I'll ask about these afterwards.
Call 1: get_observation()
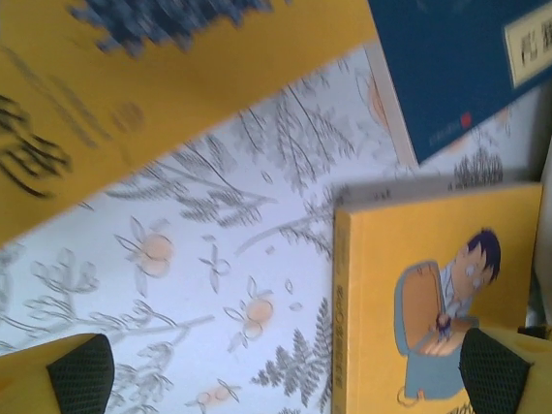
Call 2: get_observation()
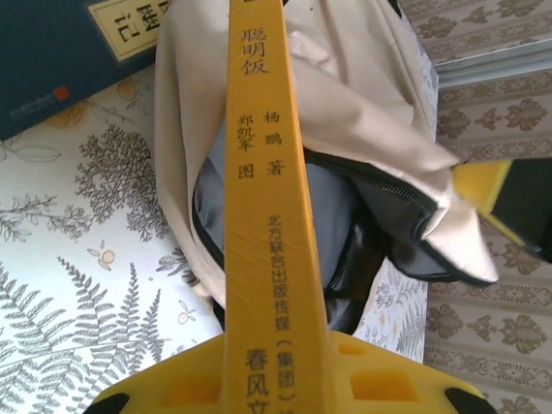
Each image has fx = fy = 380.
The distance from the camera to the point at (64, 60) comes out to 19cm.
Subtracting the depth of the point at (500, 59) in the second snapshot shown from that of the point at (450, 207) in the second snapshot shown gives -52cm.
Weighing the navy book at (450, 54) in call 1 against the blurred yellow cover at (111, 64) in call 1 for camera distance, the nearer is the blurred yellow cover.
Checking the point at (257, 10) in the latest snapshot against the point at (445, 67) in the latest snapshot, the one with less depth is the point at (257, 10) in the latest snapshot.
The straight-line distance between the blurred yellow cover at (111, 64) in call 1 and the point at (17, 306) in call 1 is 9cm.
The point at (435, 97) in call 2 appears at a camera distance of 79cm.
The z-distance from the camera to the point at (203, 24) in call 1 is 13cm.
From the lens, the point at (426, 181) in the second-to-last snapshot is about 21cm away.
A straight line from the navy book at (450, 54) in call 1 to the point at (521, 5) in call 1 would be 6cm long.
